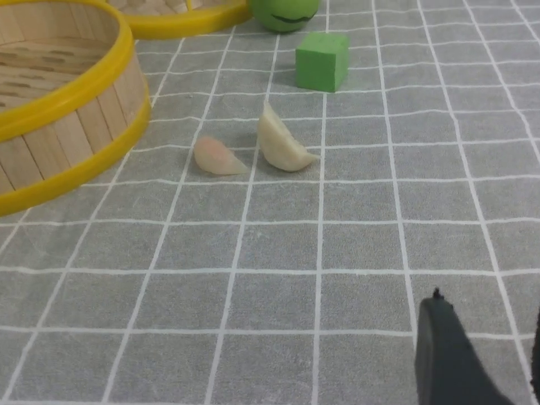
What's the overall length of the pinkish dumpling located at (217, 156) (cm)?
3.5 centimetres.
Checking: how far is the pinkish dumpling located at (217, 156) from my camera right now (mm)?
351 millimetres.
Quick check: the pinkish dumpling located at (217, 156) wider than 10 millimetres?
Yes.
